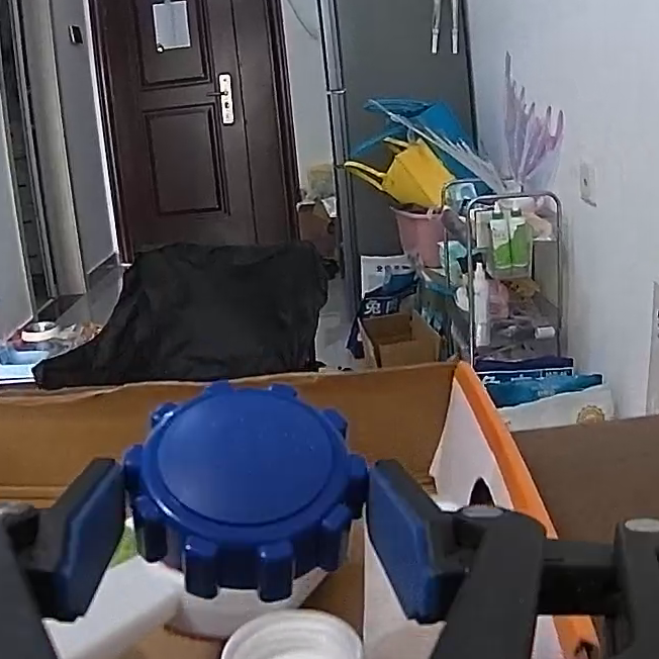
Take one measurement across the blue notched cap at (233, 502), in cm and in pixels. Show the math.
Actual size ≈ 4.5 cm
Edge pixels: (140, 545), (350, 449)
Size in the image = √((350 − 140)² + (545 − 449)²) = 231 px
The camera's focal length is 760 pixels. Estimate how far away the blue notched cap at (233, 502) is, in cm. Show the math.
Depth = focal length × actual size / size in the image = 760 × 4.5 / 231 = 14.8 cm
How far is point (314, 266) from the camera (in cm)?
152.7
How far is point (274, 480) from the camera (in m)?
0.139
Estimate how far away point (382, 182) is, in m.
2.560
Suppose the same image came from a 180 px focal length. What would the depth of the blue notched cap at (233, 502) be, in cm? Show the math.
Depth = focal length × actual size / size in the image = 180 × 4.5 / 231 = 3.5 cm
